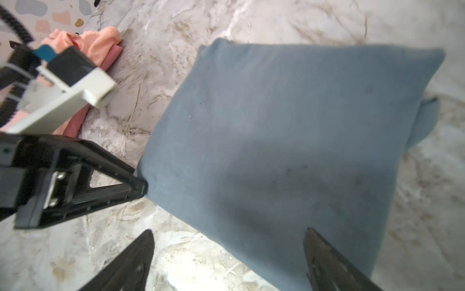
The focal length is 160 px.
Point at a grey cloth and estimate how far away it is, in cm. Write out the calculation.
Position in the image: (283, 134)
Endpoints: (177, 90), (395, 184)
Size in pixels = √((395 − 177)² + (184 − 90)²) = 237 px
Physical size ≈ 21.5 cm
Depth = focal length × physical size / size in pixels = 160 × 21.5 / 237 = 14.5 cm
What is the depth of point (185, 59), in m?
0.270
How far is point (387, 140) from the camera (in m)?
0.125
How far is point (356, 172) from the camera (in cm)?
12.7
